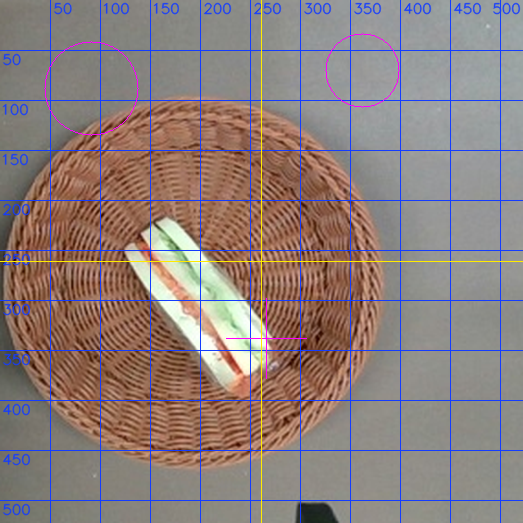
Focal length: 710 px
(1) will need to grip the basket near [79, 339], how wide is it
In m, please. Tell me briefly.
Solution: Approximately 0.292 meters.
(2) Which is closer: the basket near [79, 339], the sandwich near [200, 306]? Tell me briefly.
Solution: The sandwich, by the look of it.
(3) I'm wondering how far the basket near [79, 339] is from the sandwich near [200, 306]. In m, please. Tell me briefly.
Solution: Approximately 0.135 meters.
